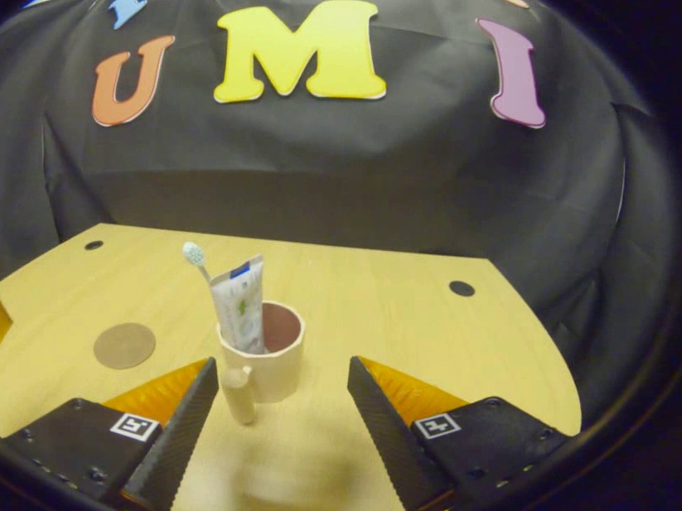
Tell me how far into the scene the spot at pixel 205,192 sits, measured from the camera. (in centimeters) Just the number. 51.2
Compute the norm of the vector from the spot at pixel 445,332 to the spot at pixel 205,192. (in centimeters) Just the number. 55.4
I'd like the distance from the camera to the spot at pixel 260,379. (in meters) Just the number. 0.197
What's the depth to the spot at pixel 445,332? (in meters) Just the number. 0.359
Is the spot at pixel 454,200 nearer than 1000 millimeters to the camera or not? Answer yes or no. Yes.
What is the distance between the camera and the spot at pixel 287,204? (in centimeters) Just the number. 53.2
